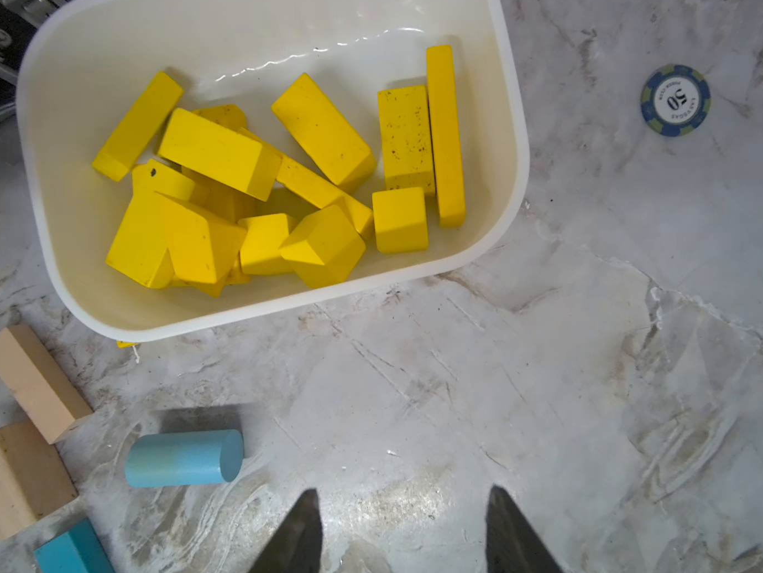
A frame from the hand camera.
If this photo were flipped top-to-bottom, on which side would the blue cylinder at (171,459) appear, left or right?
Left.

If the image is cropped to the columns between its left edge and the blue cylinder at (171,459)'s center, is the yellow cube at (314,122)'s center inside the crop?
No.

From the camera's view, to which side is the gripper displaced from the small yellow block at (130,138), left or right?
Right.

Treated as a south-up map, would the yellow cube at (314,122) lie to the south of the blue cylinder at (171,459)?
Yes.

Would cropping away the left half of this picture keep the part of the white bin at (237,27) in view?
No.

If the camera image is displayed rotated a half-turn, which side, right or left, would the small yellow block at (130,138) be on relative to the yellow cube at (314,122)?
Right.

